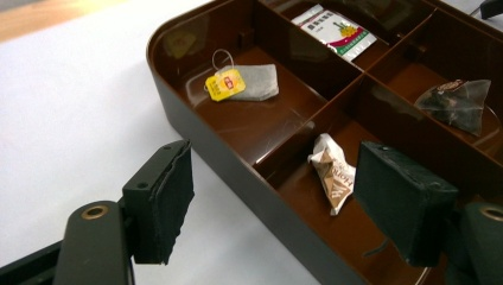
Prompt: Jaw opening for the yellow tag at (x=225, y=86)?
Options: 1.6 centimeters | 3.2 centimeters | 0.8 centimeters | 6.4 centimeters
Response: 3.2 centimeters

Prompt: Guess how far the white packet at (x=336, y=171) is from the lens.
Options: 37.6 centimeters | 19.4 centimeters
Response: 19.4 centimeters

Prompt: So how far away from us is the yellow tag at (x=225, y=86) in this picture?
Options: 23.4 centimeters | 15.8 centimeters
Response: 23.4 centimeters

